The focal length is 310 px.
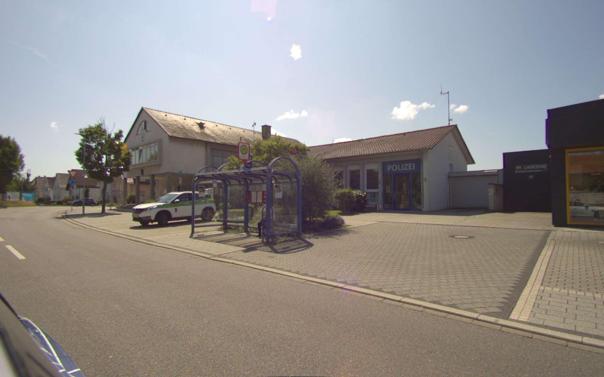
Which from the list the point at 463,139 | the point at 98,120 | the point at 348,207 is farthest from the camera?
the point at 98,120

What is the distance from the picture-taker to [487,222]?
1343 cm

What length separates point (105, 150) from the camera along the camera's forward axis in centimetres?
2710

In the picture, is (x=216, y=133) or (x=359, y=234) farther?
(x=216, y=133)

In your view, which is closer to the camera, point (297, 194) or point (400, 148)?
point (297, 194)

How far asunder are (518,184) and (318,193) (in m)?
16.0

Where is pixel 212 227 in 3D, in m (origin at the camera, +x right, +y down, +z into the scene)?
(-3.76, 1.74, 13.92)

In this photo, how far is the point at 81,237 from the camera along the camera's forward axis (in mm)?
11351

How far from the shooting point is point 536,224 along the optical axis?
12.5 metres

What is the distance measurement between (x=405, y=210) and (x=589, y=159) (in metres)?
9.80

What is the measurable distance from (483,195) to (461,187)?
5.10ft

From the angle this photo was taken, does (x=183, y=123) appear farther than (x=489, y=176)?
Yes

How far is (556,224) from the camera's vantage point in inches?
484

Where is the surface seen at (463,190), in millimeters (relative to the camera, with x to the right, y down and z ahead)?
(12252, 226, 23122)

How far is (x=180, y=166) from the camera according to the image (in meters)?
32.5

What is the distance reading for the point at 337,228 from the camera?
41.8 ft

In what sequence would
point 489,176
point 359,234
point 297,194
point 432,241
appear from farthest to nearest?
point 489,176 → point 297,194 → point 359,234 → point 432,241

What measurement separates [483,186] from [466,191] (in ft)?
3.93

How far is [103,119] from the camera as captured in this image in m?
27.4

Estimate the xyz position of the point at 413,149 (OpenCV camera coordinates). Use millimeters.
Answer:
(7600, -2426, 20560)

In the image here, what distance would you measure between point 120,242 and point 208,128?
3047 cm

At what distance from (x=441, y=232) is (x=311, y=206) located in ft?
17.0

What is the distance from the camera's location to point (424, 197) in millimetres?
20637
